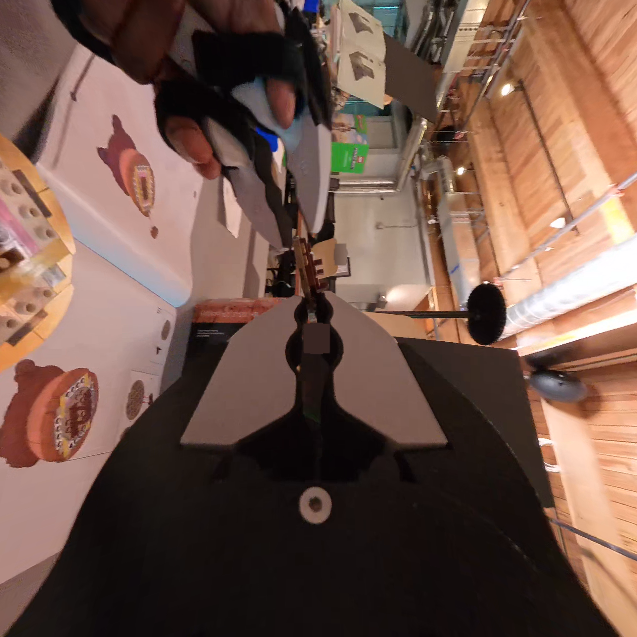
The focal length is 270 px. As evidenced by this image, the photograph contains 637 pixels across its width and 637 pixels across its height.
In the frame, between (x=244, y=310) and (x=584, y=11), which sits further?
(x=584, y=11)

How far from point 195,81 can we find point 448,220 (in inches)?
173.31

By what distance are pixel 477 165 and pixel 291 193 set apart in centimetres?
303.6

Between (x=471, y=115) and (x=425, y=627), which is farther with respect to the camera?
(x=471, y=115)

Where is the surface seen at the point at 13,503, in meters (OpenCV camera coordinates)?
(-0.169, 0.102, 0.149)

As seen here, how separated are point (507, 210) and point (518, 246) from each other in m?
0.558

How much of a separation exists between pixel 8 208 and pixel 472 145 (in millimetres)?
5281

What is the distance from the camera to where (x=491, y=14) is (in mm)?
3759

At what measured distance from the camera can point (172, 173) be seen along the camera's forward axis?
0.986 ft

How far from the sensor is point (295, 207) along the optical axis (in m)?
2.271

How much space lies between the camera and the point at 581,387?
2348 mm

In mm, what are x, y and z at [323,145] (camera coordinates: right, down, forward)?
(3, -94, 146)

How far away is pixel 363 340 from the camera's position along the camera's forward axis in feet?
0.314

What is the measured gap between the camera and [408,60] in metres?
1.019

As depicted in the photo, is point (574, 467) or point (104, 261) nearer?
point (104, 261)

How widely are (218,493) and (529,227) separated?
4496 millimetres

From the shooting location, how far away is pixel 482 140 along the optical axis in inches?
157.35

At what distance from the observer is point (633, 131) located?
2292 millimetres

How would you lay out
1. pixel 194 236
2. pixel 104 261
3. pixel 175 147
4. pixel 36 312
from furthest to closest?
pixel 194 236, pixel 104 261, pixel 175 147, pixel 36 312

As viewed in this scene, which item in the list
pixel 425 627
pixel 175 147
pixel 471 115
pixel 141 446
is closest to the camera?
pixel 425 627

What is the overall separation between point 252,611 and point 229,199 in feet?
1.681

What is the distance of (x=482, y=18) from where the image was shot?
3507 millimetres

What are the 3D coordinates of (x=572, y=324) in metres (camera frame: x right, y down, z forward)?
(2.491, 0.055, 2.664)
